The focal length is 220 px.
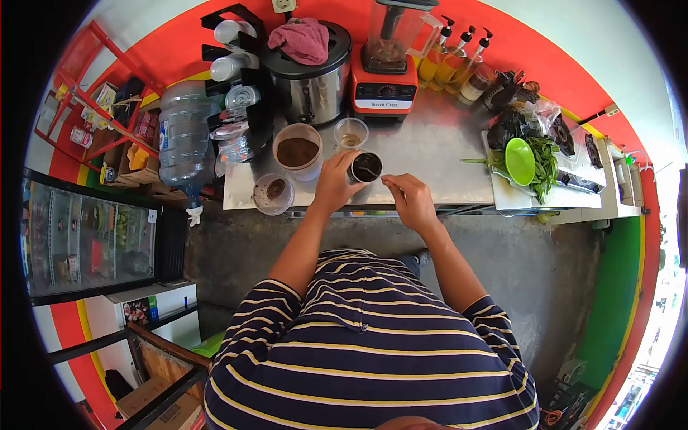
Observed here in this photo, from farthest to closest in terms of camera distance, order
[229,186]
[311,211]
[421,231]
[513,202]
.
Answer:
[229,186] > [513,202] > [311,211] > [421,231]

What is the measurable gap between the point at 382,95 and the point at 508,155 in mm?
469

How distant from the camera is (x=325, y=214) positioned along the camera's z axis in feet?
1.560

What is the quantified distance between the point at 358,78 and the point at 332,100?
11.1 centimetres

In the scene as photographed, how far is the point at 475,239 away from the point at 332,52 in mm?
1492

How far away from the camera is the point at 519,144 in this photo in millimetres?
598

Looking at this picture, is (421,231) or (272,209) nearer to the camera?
(421,231)

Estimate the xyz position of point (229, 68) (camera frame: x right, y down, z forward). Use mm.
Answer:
(-274, -321, 330)

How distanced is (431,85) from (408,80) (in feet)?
0.764

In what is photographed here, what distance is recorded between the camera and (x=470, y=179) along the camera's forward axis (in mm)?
667

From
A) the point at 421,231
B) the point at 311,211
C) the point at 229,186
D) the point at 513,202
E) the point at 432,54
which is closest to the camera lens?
the point at 421,231

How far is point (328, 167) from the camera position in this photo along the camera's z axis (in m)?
0.484

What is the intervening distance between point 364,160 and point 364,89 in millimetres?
203

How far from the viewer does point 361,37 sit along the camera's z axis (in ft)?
1.634

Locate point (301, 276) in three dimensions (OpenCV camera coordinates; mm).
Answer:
(-109, 113, 407)

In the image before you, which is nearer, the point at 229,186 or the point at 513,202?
the point at 513,202

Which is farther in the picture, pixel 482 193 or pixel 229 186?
pixel 229 186

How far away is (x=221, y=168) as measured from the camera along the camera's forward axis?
44.9 cm

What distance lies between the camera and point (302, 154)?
56.3cm

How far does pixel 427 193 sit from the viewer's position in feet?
1.341

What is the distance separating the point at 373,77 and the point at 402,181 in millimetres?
325

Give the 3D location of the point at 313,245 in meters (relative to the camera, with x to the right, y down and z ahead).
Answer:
(-0.091, 0.056, 0.442)

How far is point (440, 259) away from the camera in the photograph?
40.5 centimetres
